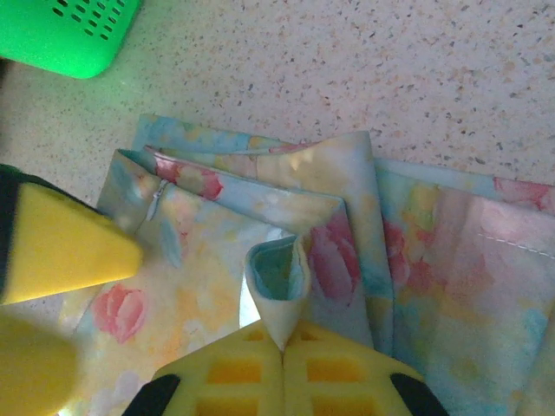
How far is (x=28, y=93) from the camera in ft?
1.210

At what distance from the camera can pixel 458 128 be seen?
0.142 metres

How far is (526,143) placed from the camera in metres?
0.129

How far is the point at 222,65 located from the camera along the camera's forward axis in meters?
0.221

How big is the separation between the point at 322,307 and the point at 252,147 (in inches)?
3.90

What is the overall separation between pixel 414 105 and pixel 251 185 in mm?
85

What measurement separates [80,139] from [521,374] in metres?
0.335

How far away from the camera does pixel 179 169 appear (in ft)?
0.643

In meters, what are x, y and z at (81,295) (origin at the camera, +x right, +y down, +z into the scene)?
(-0.119, 0.051, 0.203)

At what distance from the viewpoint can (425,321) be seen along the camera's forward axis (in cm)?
13.2

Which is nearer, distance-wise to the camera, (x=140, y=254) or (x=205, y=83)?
(x=140, y=254)

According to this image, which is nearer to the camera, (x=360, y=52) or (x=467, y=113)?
(x=467, y=113)

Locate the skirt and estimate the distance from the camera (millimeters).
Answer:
[277,277], 112 millimeters

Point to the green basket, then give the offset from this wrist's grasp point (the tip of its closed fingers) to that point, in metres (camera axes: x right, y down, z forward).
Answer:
[70,29], offset (-0.151, -0.165, 0.149)

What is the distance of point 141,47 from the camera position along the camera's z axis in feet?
0.894

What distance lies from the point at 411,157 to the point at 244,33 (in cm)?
13.8

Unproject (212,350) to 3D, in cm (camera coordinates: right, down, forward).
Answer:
(-1.4, 3.0, 7.3)

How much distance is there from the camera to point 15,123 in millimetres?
371

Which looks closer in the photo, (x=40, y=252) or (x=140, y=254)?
(x=40, y=252)
